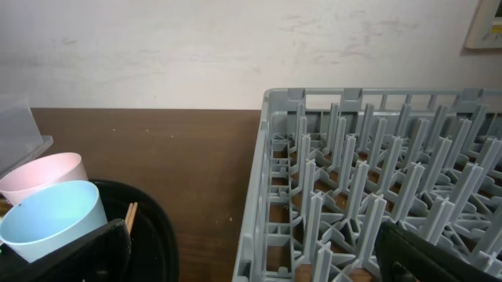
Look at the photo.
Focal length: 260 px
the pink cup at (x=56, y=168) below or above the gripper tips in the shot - above
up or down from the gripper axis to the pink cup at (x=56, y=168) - down
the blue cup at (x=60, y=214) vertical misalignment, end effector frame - down 10.3 centimeters
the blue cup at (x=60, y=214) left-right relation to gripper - left
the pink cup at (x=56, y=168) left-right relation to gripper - left
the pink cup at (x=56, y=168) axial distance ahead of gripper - 18.8 centimeters
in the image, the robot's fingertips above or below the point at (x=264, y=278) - above
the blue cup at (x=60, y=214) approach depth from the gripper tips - 12.7 centimeters
